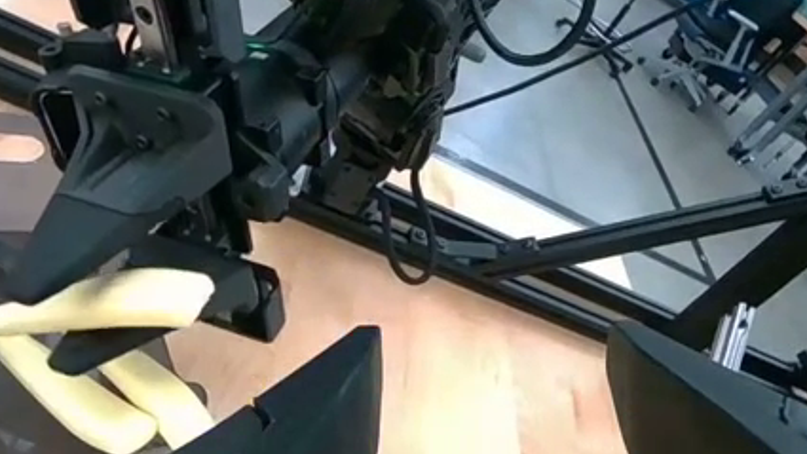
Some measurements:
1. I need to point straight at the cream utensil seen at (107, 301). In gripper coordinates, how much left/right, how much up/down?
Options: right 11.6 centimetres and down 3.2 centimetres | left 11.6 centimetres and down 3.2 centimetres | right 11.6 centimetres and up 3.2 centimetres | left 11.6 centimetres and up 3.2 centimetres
left 11.6 centimetres and down 3.2 centimetres
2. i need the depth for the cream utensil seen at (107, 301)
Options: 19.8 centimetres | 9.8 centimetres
19.8 centimetres
